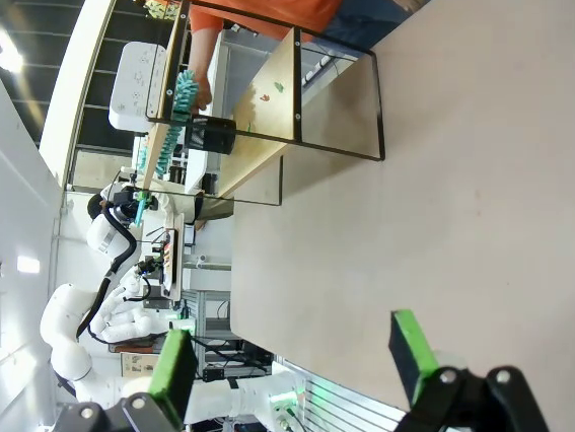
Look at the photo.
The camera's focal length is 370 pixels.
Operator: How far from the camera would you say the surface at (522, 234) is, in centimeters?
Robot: 32.7 centimeters
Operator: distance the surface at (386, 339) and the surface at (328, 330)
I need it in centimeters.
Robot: 17.0 centimeters
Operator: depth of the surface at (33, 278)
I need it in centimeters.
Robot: 405.4 centimeters
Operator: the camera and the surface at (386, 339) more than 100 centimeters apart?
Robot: No
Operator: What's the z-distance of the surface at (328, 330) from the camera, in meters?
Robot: 0.657 meters
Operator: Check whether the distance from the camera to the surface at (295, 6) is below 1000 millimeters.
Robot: Yes
